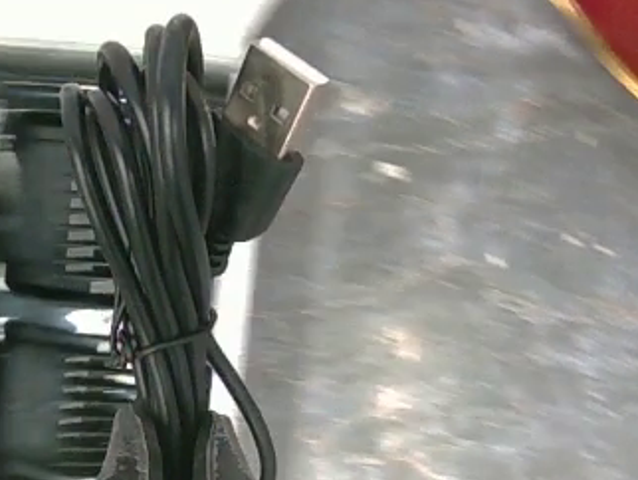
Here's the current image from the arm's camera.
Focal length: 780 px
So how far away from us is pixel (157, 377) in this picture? 5.0 inches
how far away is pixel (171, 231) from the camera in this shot 5.1 inches
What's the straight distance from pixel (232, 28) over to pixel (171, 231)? 3.7 inches
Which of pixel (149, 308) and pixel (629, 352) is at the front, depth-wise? Pixel (149, 308)
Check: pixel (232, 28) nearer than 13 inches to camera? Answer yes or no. Yes
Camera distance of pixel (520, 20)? 10.7 inches
